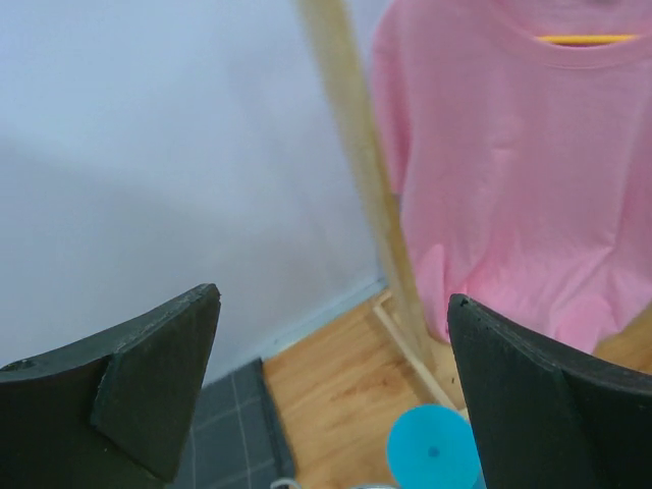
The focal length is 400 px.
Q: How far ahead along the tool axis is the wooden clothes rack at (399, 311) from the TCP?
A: 18.9 centimetres
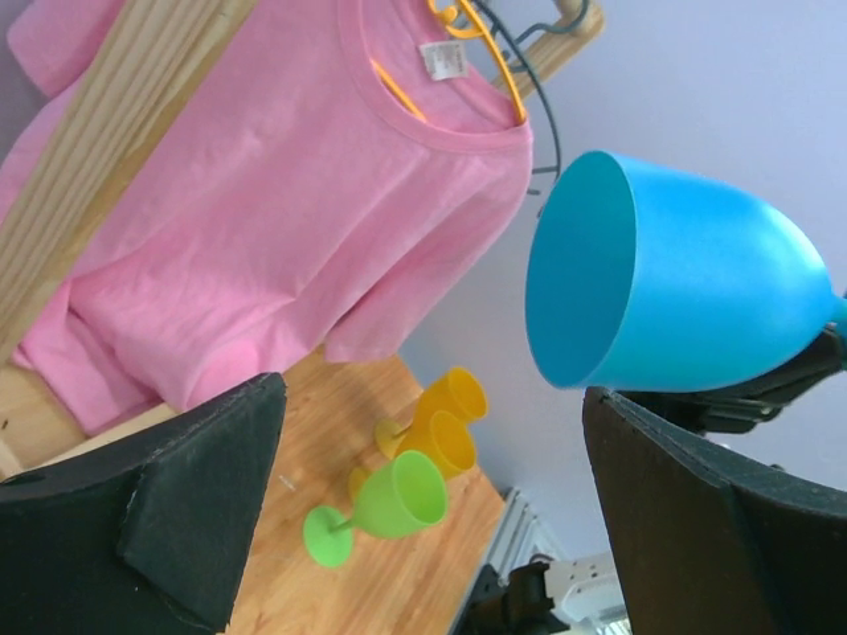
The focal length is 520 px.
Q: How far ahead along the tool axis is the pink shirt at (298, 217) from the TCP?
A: 32.4 centimetres
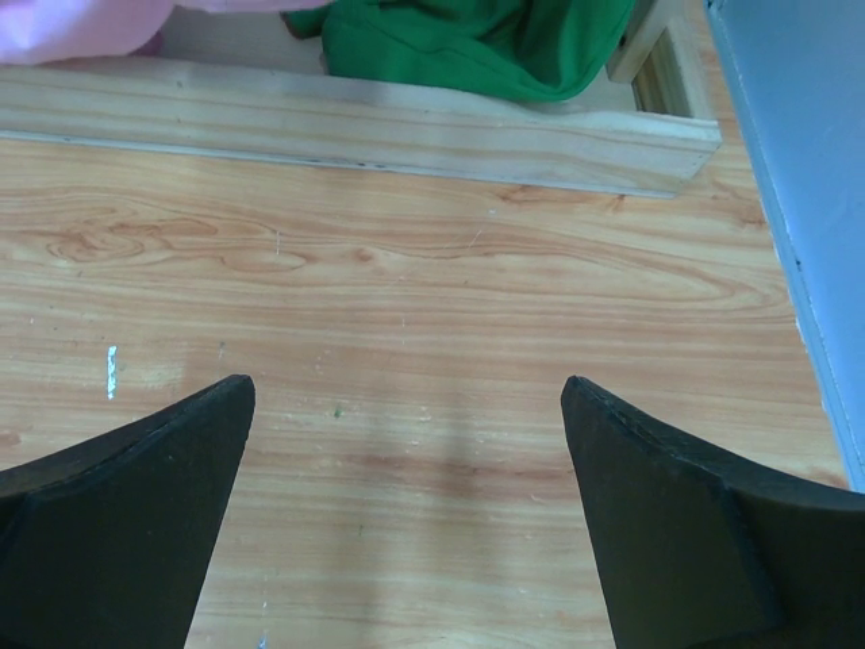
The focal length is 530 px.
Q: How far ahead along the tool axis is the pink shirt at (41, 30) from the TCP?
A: 14.3 centimetres
